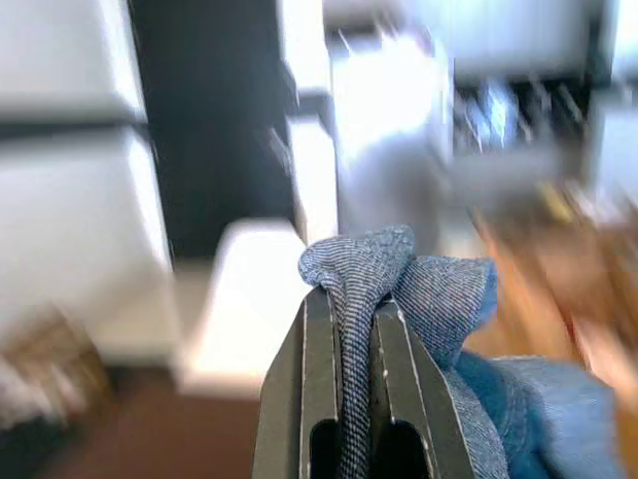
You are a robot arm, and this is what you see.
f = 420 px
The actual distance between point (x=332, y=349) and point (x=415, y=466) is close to 23 mm.
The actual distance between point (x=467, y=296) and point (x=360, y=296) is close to 30 mm.
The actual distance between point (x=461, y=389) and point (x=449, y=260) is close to 39 mm.
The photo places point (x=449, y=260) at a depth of 125 mm.
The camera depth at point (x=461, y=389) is 101 mm.
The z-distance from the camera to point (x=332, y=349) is 77 mm.
